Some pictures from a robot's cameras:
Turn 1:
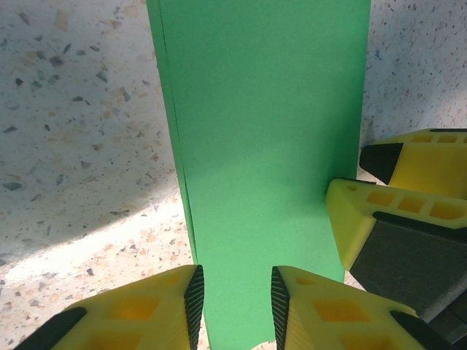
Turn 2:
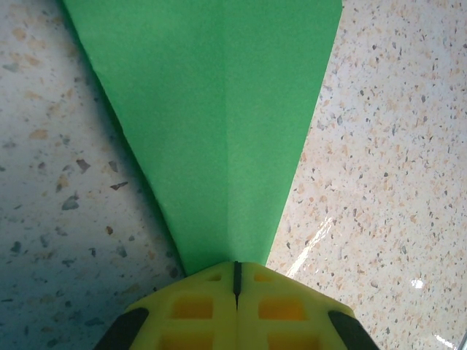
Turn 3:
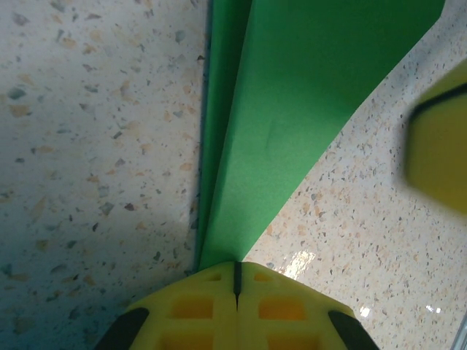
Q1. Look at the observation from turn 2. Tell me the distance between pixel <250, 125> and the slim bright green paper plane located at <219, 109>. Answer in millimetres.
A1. 12 mm.

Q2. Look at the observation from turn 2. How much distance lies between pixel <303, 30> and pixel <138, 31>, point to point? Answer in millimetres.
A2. 57 mm.

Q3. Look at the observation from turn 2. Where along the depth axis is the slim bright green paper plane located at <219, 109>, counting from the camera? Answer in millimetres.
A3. 85 mm.

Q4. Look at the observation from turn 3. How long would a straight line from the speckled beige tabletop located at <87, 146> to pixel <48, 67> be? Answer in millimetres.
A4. 19 mm.

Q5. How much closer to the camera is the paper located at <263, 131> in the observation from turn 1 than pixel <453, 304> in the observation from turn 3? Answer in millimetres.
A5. 88 mm.

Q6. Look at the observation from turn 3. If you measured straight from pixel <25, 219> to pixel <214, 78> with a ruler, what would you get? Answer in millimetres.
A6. 60 mm.

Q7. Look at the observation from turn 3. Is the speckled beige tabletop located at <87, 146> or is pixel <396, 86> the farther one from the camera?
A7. Pixel <396, 86>.

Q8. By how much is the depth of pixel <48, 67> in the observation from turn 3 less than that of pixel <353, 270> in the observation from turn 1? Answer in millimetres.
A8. 64 mm.

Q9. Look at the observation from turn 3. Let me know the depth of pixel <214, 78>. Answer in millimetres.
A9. 83 mm.

